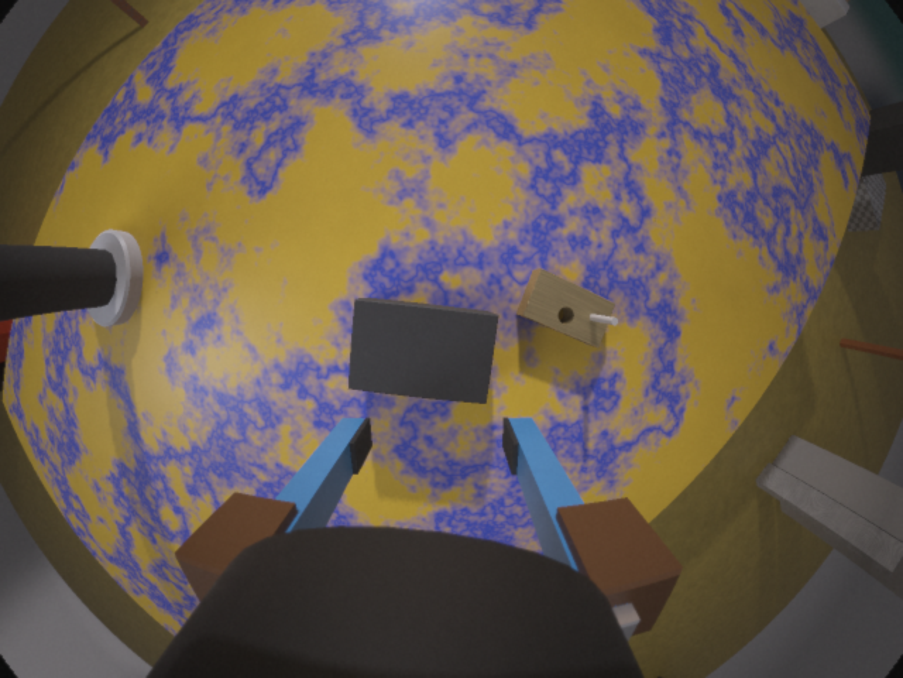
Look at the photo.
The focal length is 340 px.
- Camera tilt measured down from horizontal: 82°
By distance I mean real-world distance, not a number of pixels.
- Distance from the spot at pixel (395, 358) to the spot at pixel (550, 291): 10.7cm
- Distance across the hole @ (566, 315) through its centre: 1.2cm
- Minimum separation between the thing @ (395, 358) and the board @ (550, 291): 2.0cm
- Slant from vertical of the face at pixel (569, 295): 90°
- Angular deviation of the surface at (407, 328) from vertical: 90°
